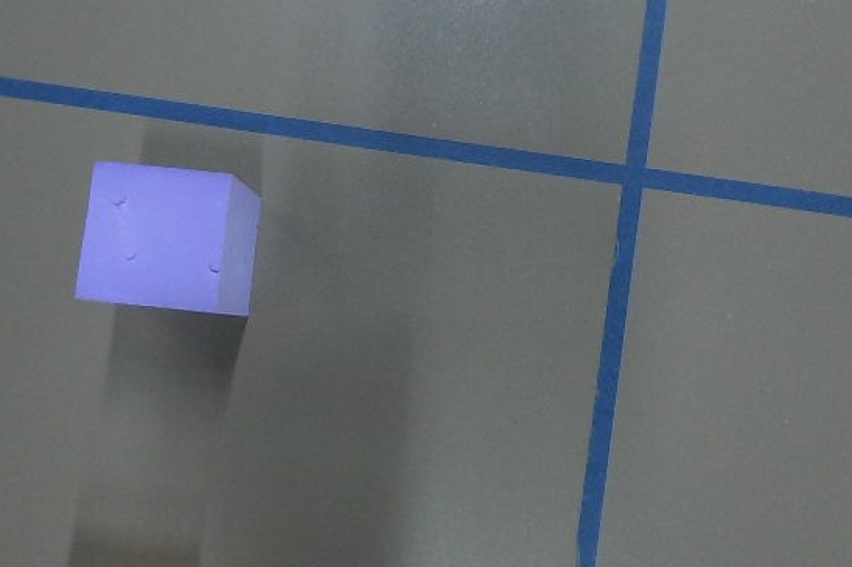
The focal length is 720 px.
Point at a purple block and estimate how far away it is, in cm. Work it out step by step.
Pixel: (170, 238)
Endpoints: (85, 229), (254, 247)
Span in the image = √((254 - 85)² + (247 - 229)²) = 170 px
Real span ≈ 7.7 cm
Depth = focal length · real span / span in the image = 720 · 7.7 / 170 = 32.6 cm
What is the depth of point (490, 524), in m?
0.345
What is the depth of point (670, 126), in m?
0.362
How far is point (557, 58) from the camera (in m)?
0.369
